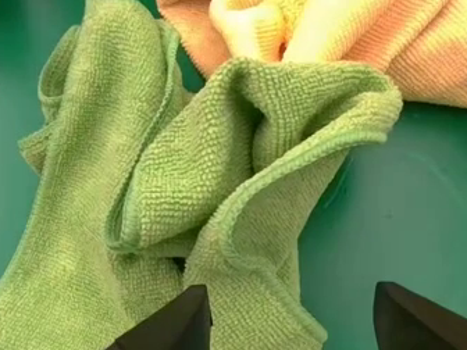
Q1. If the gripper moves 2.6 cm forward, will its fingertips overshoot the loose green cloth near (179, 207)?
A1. Nope

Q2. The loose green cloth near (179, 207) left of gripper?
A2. Yep

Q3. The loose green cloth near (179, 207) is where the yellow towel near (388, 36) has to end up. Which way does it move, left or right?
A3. Left

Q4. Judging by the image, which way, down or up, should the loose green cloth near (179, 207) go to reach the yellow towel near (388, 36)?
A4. Up

